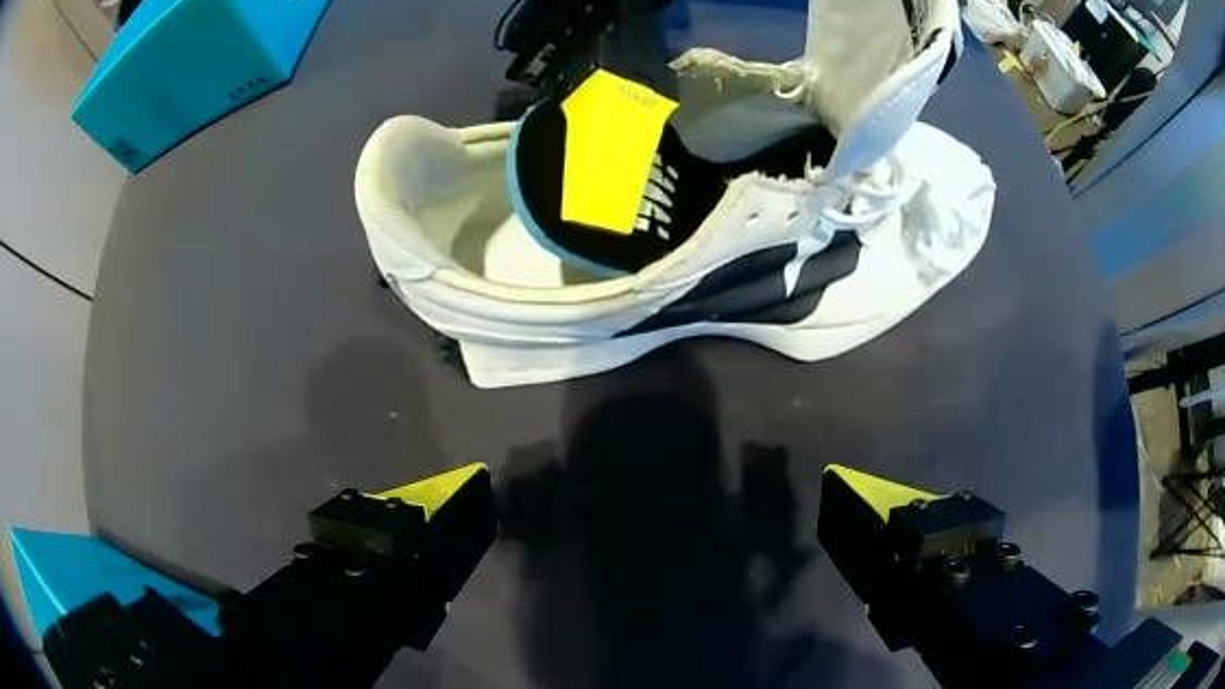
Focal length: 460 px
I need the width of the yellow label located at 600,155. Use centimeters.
2.4 centimeters.
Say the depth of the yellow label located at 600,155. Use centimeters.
11.3 centimeters.
